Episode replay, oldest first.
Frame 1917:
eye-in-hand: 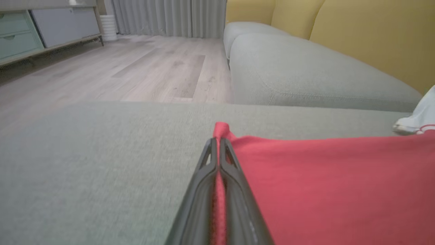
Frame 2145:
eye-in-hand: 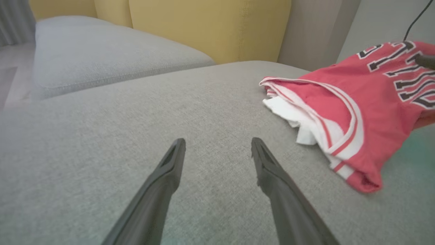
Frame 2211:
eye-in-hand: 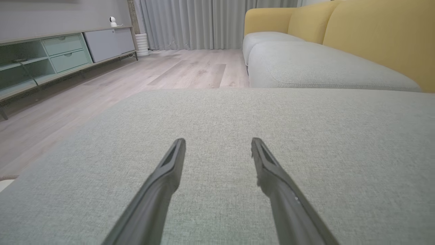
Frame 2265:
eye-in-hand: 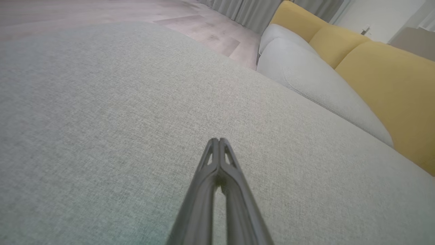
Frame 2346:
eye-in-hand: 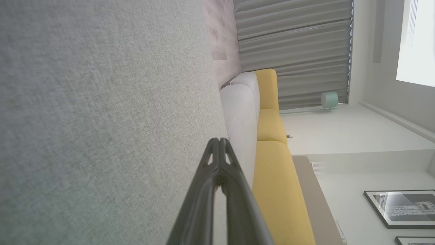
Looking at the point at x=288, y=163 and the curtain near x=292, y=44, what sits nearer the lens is the point at x=288, y=163.
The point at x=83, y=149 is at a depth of 4.0 inches.
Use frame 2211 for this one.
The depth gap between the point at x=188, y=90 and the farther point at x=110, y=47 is 63.4 inches.
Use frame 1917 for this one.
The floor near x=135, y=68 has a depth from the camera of 60.9 inches.
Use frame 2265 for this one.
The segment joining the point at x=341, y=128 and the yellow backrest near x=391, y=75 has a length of 36.0 inches.
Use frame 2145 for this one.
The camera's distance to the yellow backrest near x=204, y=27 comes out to 27.0 inches.
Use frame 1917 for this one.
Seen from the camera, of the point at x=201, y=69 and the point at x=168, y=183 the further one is the point at x=201, y=69.
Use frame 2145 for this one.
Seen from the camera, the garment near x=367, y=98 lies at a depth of 7.4 inches.
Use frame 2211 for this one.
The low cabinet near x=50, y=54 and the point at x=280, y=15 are 105.6 inches apart.
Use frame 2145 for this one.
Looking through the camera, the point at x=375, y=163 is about 5.8 inches away.
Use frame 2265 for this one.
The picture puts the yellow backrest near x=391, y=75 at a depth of 33.7 inches.
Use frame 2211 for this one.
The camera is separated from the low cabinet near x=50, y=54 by 54.4 inches.
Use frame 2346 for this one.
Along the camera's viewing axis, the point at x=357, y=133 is 85.5 inches out.
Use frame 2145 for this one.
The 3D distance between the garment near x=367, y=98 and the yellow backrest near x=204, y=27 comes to 26.5 inches.
